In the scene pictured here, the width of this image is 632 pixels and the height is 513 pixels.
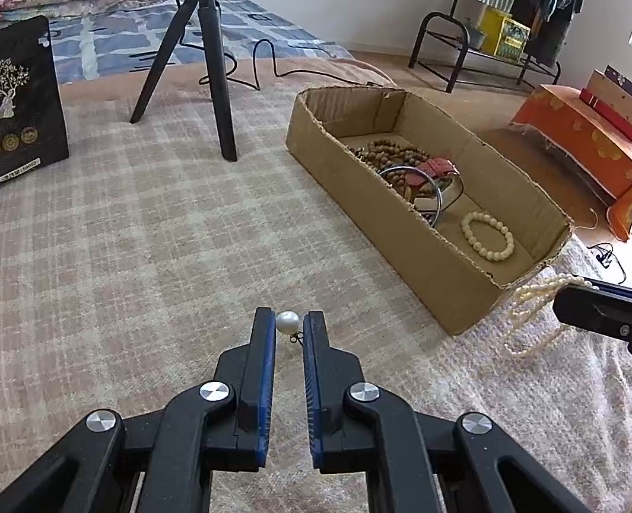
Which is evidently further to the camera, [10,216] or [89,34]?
[89,34]

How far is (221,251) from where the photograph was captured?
261 millimetres

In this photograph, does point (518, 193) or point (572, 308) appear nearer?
point (572, 308)

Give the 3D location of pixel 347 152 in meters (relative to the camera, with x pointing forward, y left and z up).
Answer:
(0.271, -0.025, 0.079)

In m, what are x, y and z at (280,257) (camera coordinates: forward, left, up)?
(0.269, 0.026, -0.001)

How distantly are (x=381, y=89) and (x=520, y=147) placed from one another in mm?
1406

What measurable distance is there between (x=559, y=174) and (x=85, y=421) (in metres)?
1.812

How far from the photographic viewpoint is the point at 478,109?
165.0 centimetres

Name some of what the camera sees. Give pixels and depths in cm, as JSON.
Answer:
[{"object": "plaid blanket", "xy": [77, 269], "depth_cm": 21.8}]

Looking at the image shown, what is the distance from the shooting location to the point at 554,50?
182.8cm

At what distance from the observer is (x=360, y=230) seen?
30.7 centimetres

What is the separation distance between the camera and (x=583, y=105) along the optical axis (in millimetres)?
1345

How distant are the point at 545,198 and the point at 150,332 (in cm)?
35.8

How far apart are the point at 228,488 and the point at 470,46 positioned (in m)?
2.194

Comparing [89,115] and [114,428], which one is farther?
[89,115]

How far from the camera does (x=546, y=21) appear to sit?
155.9cm

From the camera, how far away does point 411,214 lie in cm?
24.0

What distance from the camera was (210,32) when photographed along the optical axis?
0.285 metres
